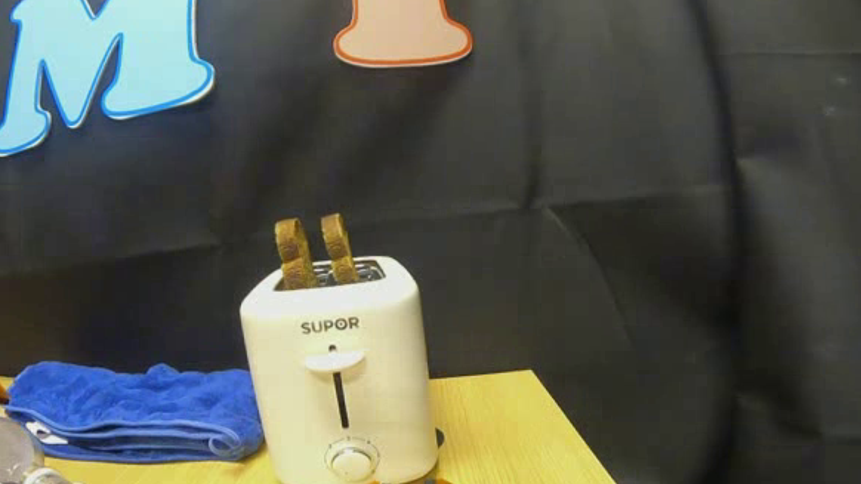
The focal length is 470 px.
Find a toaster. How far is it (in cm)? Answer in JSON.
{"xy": [336, 332], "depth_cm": 28.8}
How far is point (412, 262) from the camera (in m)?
0.526
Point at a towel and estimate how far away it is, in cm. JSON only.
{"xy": [153, 418], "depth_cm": 38.2}
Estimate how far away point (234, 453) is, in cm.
35.7
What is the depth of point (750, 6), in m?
0.307
